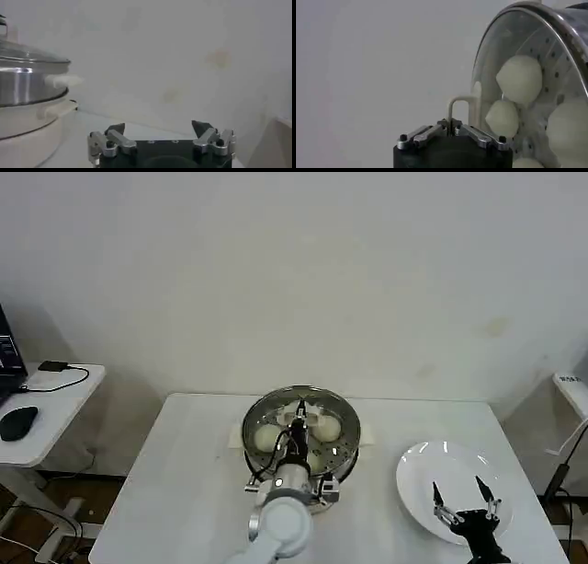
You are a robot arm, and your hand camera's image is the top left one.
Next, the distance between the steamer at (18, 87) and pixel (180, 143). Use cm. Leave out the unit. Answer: 27
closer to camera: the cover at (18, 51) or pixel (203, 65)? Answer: cover at (18, 51)
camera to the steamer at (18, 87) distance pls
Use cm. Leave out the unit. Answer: 27
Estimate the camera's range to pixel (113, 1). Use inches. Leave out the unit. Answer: 23
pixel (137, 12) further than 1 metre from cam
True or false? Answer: false
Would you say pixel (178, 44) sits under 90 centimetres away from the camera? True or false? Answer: true
